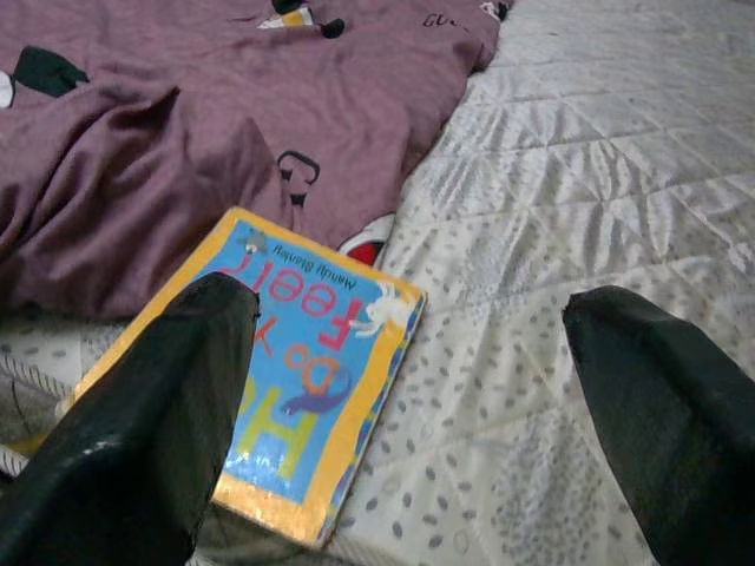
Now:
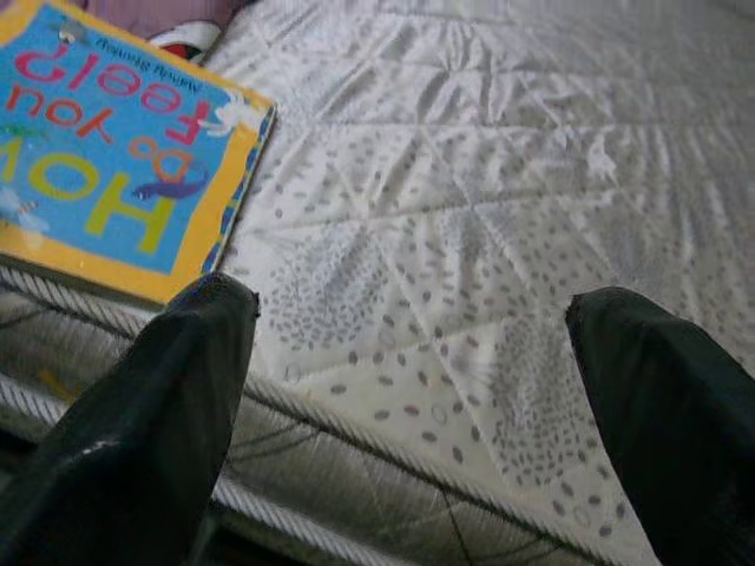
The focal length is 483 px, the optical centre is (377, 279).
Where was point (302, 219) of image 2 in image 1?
[506, 416]
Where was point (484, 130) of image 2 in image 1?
[655, 270]
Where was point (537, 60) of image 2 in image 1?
[689, 169]
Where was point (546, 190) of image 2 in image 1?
[740, 335]
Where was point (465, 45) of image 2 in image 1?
[611, 168]
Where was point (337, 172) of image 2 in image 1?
[525, 353]
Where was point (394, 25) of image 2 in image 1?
[539, 163]
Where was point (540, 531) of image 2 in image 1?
out of view
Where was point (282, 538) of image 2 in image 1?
out of view
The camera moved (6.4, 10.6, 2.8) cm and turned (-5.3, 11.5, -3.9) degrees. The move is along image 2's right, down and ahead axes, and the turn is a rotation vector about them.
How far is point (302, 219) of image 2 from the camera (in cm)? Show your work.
Same point in image 1: (506, 416)
Lens distortion: small
With the camera's turn undone = (506, 416) rotated by (5.3, -11.5, 3.9) degrees = (397, 370)
Shift in y = 370 - 219 = 151 px
Pixels from centre = 370 - 279 = 91 px
Depth = (focal length * move down - pixels from centre * move ahead) / shift = (483 * 10.6 - 91 * 2.8) / 151 = (5119.8 - 254.8) / 151 = 4865 / 151 = 32.2 cm
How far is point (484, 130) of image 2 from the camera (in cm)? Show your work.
Same point in image 1: (655, 270)
Lens distortion: small
With the camera's turn undone = (655, 270) rotated by (5.3, -11.5, 3.9) degrees = (540, 242)
Shift in y = 242 - 130 = 112 px
Pixels from centre = 242 - 279 = -37 px
Depth = (focal length * move down - pixels from centre * move ahead) / shift = (483 * 10.6 - (-37) * 2.8) / 112 = (5119.8 - (-103.6)) / 112 = 5223.4 / 112 = 46.6 cm
